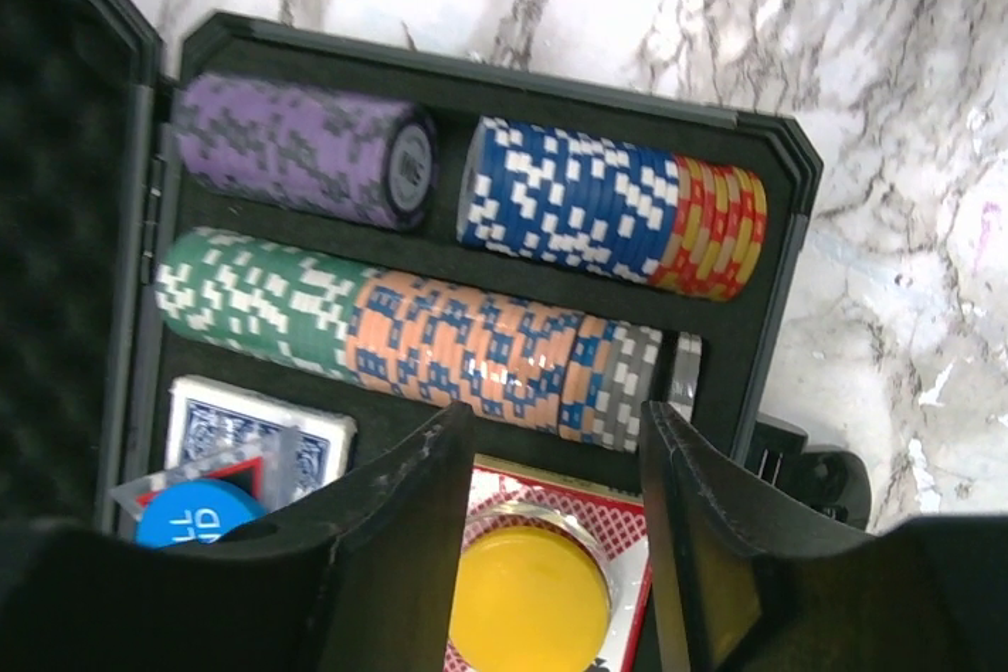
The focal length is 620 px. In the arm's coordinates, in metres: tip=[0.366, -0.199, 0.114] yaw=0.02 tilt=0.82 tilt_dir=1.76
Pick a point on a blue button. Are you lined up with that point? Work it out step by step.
Blue button: at (196, 513)
Where the gripper would land if it went straight down: (579, 398)
Error right in the image ≈ -0.123 m
Error up in the image ≈ -0.041 m
Image right, in the arm's axes = (cos(yaw), sin(yaw)) = (cos(0.02), sin(0.02)) = (1.000, 0.020)
Image up, in the arm's axes = (-sin(yaw), cos(yaw)) = (-0.020, 1.000)
Move = error right × image right + error up × image up = -0.123 × (1.000, 0.020) + (-0.041) × (-0.020, 1.000) = (-0.122, -0.043) m
Goal = tip + move = (0.366, -0.199) + (-0.122, -0.043) = (0.244, -0.242) m
Distance to move = √((-0.122)² + (-0.043)²) = 0.129 m
Lined up (within 0.02 m)? 0.129 ≥ 0.02, so no
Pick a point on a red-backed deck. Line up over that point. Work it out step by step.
Red-backed deck: at (628, 523)
Where the gripper would land if it went straight down: (579, 398)
Error right in the image ≈ 0.013 m
Error up in the image ≈ -0.040 m
Image right, in the arm's axes = (cos(yaw), sin(yaw)) = (cos(0.02), sin(0.02)) = (1.000, 0.020)
Image up, in the arm's axes = (-sin(yaw), cos(yaw)) = (-0.020, 1.000)
Move = error right × image right + error up × image up = 0.013 × (1.000, 0.020) + (-0.040) × (-0.020, 1.000) = (0.014, -0.040) m
Goal = tip + move = (0.366, -0.199) + (0.014, -0.040) = (0.380, -0.239) m
Distance to move = √(0.014² + (-0.040)²) = 0.042 m
Lined up to begin with (within 0.02 m)? 0.042 ≥ 0.02, so no
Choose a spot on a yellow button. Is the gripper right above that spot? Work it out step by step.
Yellow button: at (529, 601)
Where the gripper would land if it went straight down: (579, 398)
Error right in the image ≈ -0.014 m
Error up in the image ≈ -0.060 m
Image right, in the arm's axes = (cos(yaw), sin(yaw)) = (cos(0.02), sin(0.02)) = (1.000, 0.020)
Image up, in the arm's axes = (-sin(yaw), cos(yaw)) = (-0.020, 1.000)
Move = error right × image right + error up × image up = -0.014 × (1.000, 0.020) + (-0.060) × (-0.020, 1.000) = (-0.013, -0.060) m
Goal = tip + move = (0.366, -0.199) + (-0.013, -0.060) = (0.353, -0.259) m
Distance to move = √((-0.013)² + (-0.060)²) = 0.061 m
Lined up (within 0.02 m)? 0.061 ≥ 0.02, so no
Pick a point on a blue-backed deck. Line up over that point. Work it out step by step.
Blue-backed deck: at (253, 424)
Where the gripper would land if it went straight down: (579, 398)
Error right in the image ≈ -0.113 m
Error up in the image ≈ -0.014 m
Image right, in the arm's axes = (cos(yaw), sin(yaw)) = (cos(0.02), sin(0.02)) = (1.000, 0.020)
Image up, in the arm's axes = (-sin(yaw), cos(yaw)) = (-0.020, 1.000)
Move = error right × image right + error up × image up = -0.113 × (1.000, 0.020) + (-0.014) × (-0.020, 1.000) = (-0.113, -0.016) m
Goal = tip + move = (0.366, -0.199) + (-0.113, -0.016) = (0.253, -0.215) m
Distance to move = √((-0.113)² + (-0.016)²) = 0.114 m
Lined up to begin with (within 0.02 m)? 0.114 ≥ 0.02, so no
